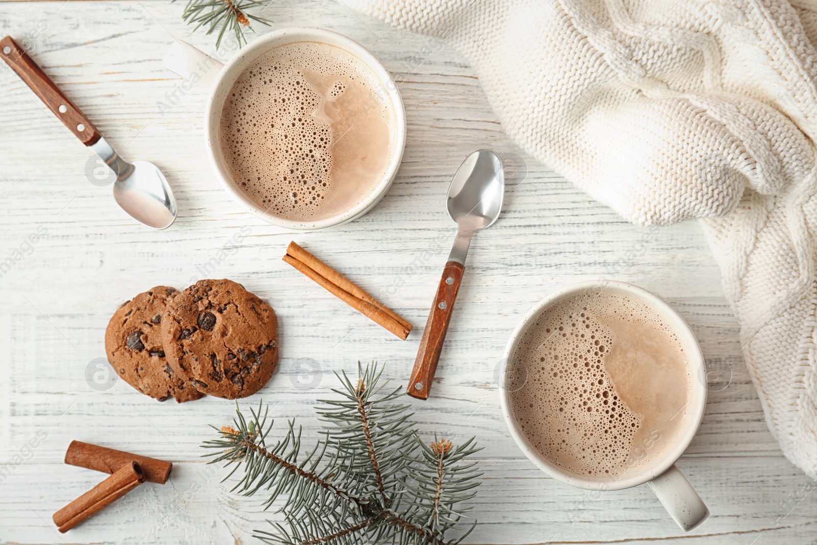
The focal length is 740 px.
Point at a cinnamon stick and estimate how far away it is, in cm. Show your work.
Pixel: (345, 291)
Edge pixels: (287, 249), (408, 333)
Size in the image = √((408 - 287)² + (333 - 249)²) = 147 px
Actual size ≈ 8.4 cm
Depth = focal length × actual size / size in the image = 740 × 8.4 / 147 = 42.3 cm
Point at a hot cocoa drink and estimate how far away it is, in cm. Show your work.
Pixel: (600, 385)
Edge pixels: (574, 295), (626, 475)
Size in the image = √((626 - 574)² + (475 - 295)²) = 187 px
Actual size ≈ 9.7 cm
Depth = focal length × actual size / size in the image = 740 × 9.7 / 187 = 38.4 cm
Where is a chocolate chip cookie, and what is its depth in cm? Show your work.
Pixel: (220, 338)
Edge pixels: (179, 294), (264, 384)
Size in the image = √((264 - 179)² + (384 - 294)²) = 124 px
Actual size ≈ 6.8 cm
Depth = focal length × actual size / size in the image = 740 × 6.8 / 124 = 40.6 cm
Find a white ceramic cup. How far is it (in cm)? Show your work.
Pixel: (666, 461)
Edge pixels: (560, 290), (693, 528)
Size in the image = √((693 - 560)² + (528 - 290)²) = 273 px
Actual size ≈ 13.4 cm
Depth = focal length × actual size / size in the image = 740 × 13.4 / 273 = 36.3 cm
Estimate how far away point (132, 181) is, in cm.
42.4
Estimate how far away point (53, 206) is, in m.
0.431
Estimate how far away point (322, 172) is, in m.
0.395
